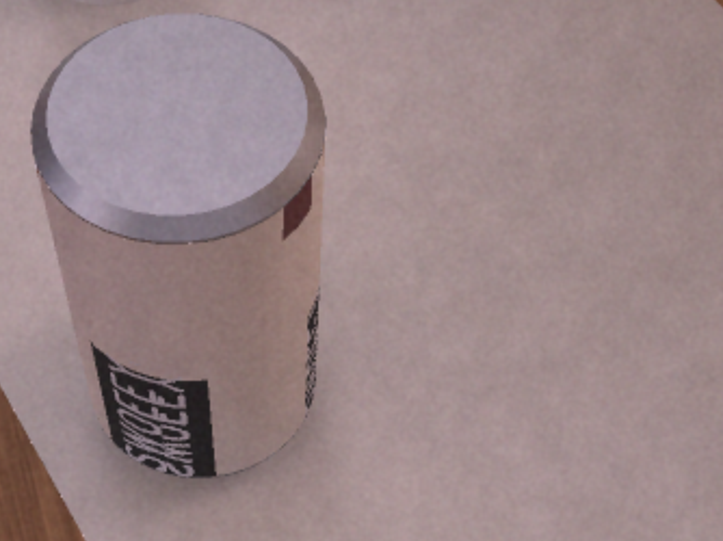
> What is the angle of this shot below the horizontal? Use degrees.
55
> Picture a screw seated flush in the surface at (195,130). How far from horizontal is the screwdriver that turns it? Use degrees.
90
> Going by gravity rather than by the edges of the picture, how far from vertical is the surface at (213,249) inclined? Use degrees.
1
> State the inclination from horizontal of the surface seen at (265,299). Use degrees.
90
